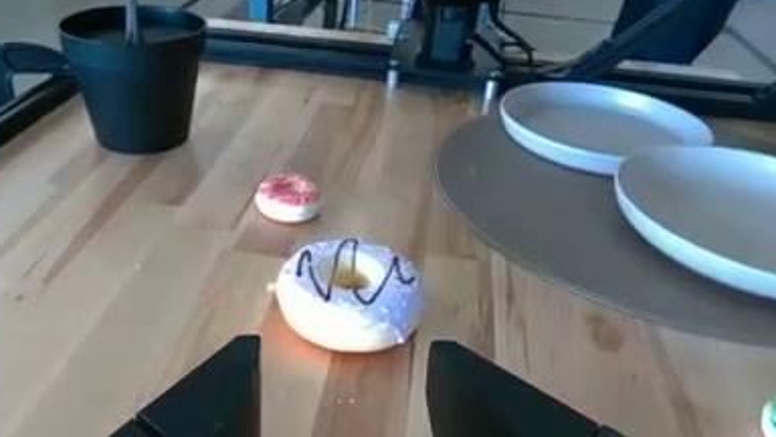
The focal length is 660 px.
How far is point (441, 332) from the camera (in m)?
0.390
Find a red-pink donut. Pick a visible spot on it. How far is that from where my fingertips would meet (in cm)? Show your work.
Where the fingertips would meet: at (360, 373), depth ≈ 11.0 cm
Red-pink donut: at (287, 195), depth ≈ 49.5 cm
Forward = object depth − fingertip depth = 49.5 − 11.0 = 38.5 cm
Right of the fingertips ≈ -1.9 cm
Down from the fingertips ≈ -6.7 cm
Total distance = √(forward² + right² + down²) = √(38.5² + (-1.9)² + (-6.7)²) = 39.1 cm
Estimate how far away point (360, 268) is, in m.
0.398
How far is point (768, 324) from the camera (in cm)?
40.4
